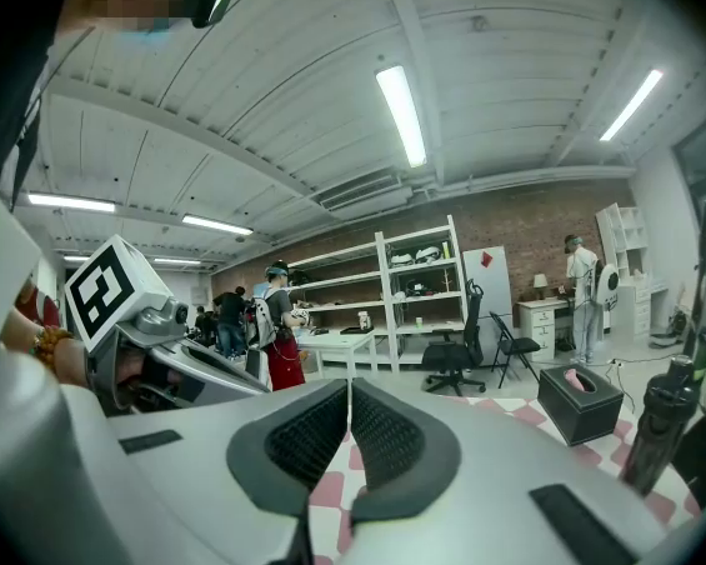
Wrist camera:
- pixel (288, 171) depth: 8 ft
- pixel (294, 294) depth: 14 ft
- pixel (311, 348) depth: 6 ft
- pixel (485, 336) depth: 7 ft
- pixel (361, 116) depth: 5 ft
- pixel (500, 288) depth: 7 ft
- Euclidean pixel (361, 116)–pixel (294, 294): 12 ft
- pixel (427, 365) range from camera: 6 ft
